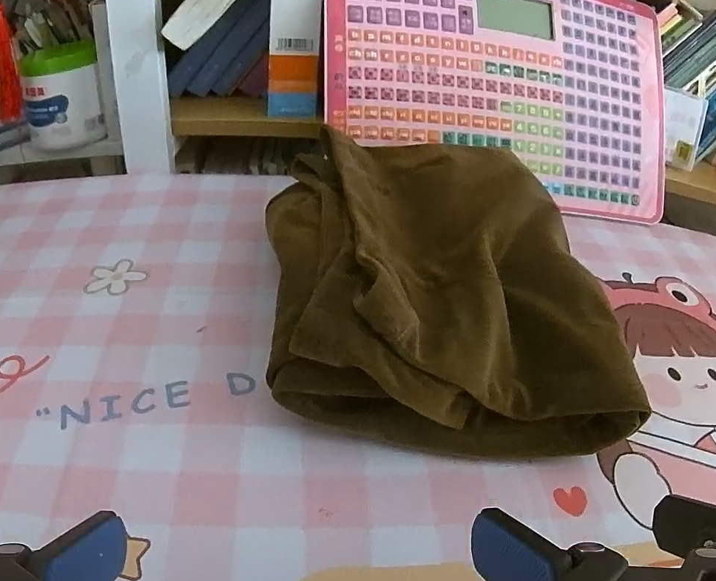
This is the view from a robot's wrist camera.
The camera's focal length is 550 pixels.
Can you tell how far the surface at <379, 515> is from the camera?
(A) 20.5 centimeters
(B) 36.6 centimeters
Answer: (A)
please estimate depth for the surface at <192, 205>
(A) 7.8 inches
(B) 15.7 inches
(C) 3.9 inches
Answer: (B)
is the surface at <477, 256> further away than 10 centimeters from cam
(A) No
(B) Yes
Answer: (B)
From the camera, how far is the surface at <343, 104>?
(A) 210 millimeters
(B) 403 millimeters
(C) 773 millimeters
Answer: (B)
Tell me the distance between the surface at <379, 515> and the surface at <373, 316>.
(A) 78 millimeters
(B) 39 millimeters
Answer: (A)
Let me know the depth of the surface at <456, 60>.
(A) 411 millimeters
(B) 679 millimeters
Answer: (A)
